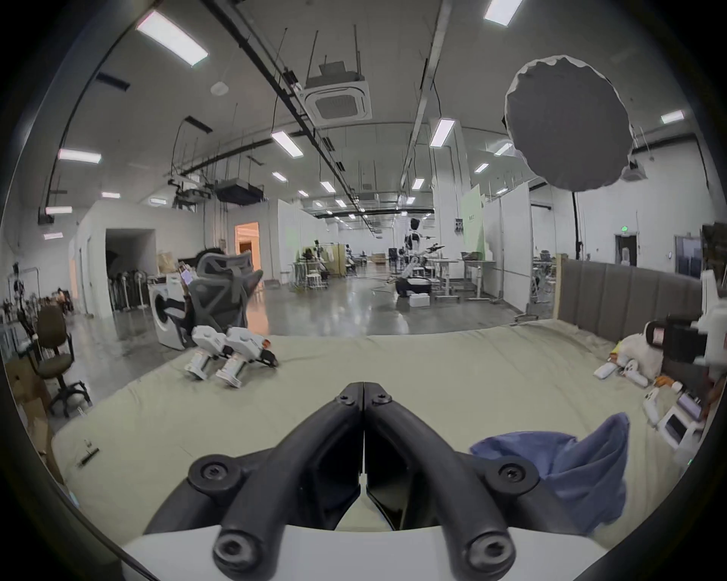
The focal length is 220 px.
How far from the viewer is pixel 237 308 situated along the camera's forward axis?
126.5cm

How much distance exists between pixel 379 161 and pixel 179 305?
7227 mm

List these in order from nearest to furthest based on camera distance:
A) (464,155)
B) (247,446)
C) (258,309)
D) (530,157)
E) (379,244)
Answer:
1. (247,446)
2. (530,157)
3. (258,309)
4. (464,155)
5. (379,244)

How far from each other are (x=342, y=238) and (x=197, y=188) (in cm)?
532.6

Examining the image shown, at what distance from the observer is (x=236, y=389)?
559 mm

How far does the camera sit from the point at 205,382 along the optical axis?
1.855 feet

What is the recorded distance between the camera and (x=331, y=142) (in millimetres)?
5754

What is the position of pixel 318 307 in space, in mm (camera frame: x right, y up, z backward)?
(-835, -297, -3891)

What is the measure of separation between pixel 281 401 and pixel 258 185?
25.461 feet

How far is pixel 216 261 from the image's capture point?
3.253 feet

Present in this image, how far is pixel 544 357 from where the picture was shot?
58.5 cm

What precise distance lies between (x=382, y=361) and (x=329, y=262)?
647.1 centimetres

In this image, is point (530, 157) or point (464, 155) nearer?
point (530, 157)

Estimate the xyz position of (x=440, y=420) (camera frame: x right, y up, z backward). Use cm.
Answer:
(17.8, -30.3, -42.4)

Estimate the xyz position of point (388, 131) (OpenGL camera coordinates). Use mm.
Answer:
(725, 4759, -5226)

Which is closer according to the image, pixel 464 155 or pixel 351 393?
pixel 351 393

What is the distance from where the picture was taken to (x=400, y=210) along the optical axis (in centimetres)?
689.1

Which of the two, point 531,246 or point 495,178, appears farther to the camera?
point 495,178

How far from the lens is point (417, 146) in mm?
5587

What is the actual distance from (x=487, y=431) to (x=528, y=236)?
106.01 inches

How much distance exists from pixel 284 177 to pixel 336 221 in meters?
2.487

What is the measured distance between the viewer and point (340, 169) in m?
6.861

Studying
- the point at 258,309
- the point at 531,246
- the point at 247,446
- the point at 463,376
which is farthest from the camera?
the point at 258,309
